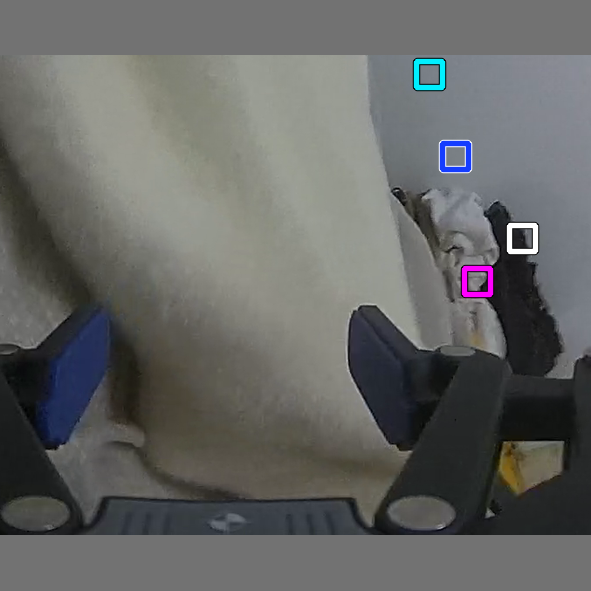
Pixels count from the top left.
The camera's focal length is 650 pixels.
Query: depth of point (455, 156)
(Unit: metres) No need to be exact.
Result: Around 1.3 meters.
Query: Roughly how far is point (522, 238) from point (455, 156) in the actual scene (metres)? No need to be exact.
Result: Around 0.2 meters.
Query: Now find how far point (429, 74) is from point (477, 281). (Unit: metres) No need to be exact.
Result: Estimated: 0.4 meters.
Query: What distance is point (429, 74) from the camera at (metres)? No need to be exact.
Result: I'd say 1.2 meters.
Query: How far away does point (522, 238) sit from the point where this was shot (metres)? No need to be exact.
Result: Somewhere near 1.3 meters.
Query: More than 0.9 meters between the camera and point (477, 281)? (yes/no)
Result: yes
